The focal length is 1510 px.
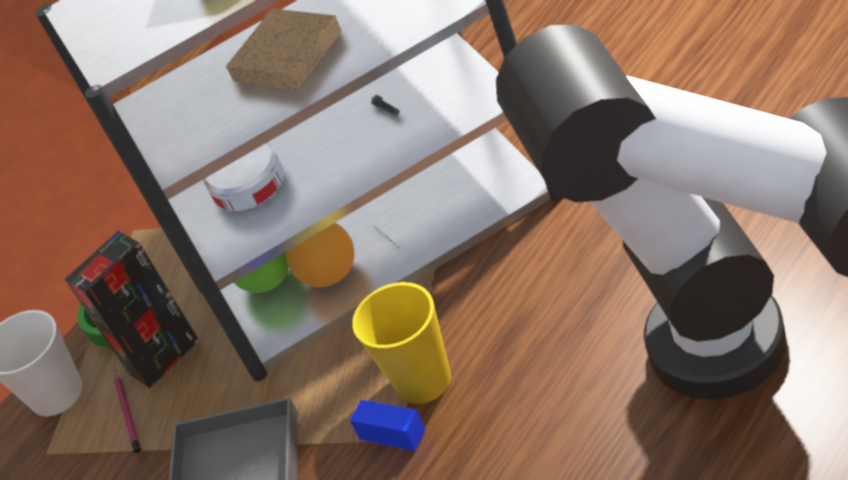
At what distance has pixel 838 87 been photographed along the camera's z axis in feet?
5.671

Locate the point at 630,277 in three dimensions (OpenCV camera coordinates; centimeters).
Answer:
(22.2, 4.0, 162.1)

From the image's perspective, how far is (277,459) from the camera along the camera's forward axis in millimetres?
1582

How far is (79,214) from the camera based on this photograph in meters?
3.450

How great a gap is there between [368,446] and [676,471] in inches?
12.78

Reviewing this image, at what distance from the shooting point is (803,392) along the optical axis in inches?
57.31

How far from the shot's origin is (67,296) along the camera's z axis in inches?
128.54

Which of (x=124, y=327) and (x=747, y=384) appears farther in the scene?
(x=124, y=327)

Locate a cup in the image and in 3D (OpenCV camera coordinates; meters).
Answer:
[47,373], at (-0.418, 0.148, 1.677)

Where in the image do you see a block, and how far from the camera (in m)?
(388, 425), 1.529 m

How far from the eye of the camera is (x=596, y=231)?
168.3 cm

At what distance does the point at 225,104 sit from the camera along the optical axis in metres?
1.550

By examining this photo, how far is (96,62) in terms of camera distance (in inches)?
55.87

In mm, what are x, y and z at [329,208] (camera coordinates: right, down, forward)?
(-100, -33, 1604)

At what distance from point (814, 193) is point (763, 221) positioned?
41.2 cm

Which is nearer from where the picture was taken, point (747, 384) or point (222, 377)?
point (747, 384)

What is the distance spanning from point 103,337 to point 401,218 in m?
0.375

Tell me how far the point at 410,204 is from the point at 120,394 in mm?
399

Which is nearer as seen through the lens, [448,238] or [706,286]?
[706,286]
